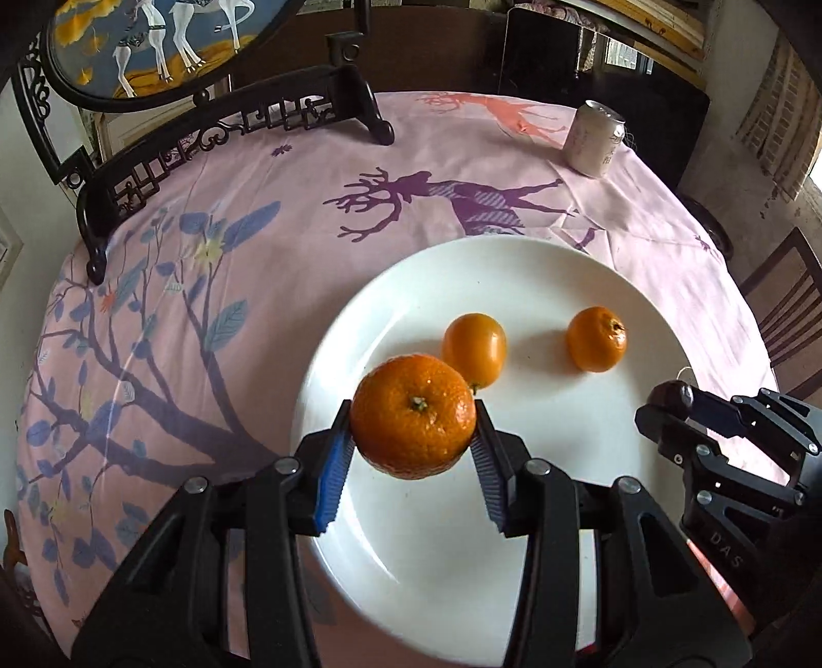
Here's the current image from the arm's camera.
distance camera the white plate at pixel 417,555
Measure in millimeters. about 128mm
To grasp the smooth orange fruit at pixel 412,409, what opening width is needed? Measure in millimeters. about 40mm
